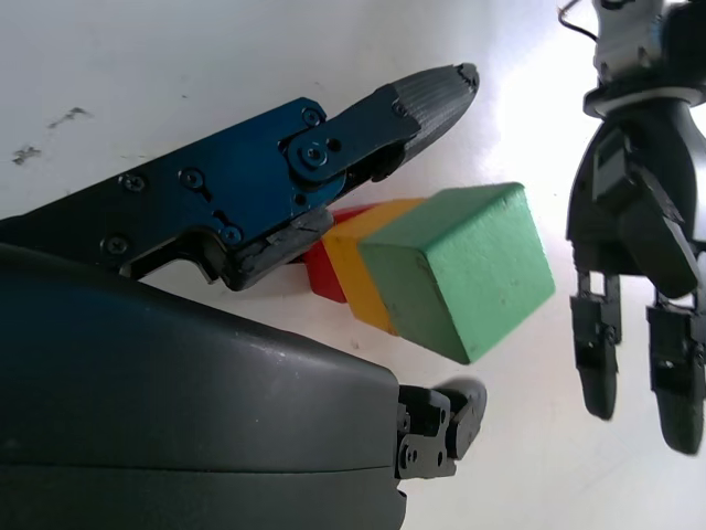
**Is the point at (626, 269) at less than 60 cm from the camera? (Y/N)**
Y

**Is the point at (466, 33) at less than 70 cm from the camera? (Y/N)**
Y

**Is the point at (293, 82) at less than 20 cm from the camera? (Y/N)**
N

